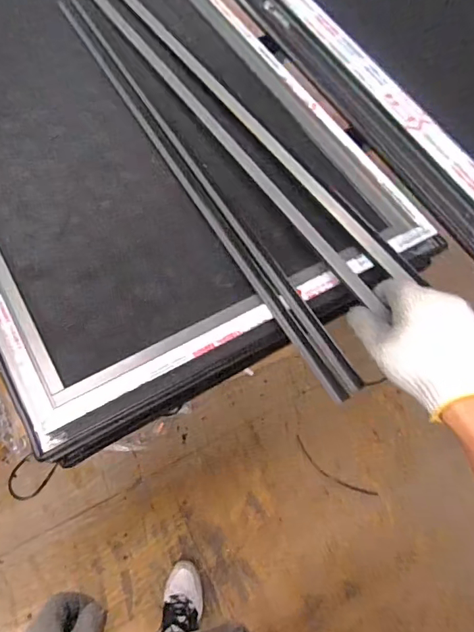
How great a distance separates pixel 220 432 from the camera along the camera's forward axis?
156.8cm

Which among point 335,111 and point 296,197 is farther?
point 335,111

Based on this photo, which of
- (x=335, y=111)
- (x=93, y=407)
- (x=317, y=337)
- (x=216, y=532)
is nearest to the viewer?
(x=93, y=407)

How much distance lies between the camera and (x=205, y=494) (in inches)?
57.45

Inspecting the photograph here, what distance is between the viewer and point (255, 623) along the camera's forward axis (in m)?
1.357

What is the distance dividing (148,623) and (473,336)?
1.284 meters

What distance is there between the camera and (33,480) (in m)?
1.358

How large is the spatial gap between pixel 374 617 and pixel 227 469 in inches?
22.77

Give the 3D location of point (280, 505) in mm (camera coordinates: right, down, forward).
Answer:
(125, 602, 1502)

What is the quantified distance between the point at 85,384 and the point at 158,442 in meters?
1.041

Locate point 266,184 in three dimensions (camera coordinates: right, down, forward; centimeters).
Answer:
(3.3, -16.6, 60.9)

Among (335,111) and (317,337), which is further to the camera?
(335,111)

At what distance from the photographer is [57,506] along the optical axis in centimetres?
135.6

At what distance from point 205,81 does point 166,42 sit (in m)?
0.104

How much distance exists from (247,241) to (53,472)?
1.139 m

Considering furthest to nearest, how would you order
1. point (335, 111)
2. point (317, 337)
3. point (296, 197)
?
point (335, 111), point (296, 197), point (317, 337)

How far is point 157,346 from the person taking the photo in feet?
1.747

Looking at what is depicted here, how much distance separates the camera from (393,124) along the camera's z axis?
76.7 centimetres

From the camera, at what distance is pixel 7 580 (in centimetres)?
126.3

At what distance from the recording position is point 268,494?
4.960 ft

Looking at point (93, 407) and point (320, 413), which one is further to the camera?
point (320, 413)

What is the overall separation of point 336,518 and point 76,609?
116.4cm

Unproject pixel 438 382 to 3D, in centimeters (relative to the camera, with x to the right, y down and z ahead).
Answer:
(17.5, 6.1, 44.9)
